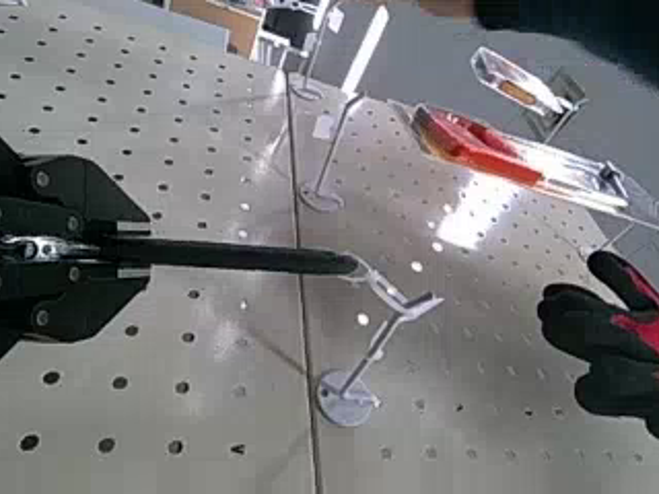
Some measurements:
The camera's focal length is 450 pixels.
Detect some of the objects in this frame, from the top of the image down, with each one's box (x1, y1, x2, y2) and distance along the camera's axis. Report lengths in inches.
- metal pegboard hook: [290, 0, 346, 101], 18.9 in
- clear plastic package: [472, 47, 570, 117], 18.5 in
- metal pegboard hook: [299, 93, 367, 212], 14.3 in
- red packaged tool: [414, 105, 544, 185], 13.1 in
- metal pegboard hook: [317, 255, 443, 426], 9.8 in

